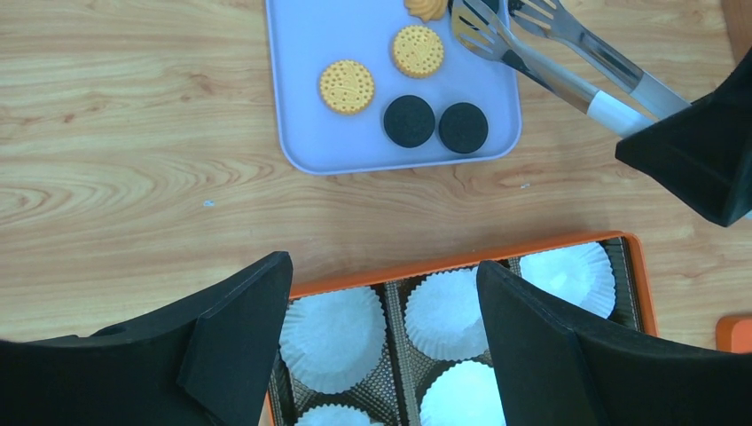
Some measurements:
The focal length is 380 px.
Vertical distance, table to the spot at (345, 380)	0.7in
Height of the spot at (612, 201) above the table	0.0in
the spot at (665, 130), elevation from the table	6.3in
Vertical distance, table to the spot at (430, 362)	0.7in
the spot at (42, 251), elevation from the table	0.0in
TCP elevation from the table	7.8in
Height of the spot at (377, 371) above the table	1.0in
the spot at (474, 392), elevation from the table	0.7in
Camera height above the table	13.6in
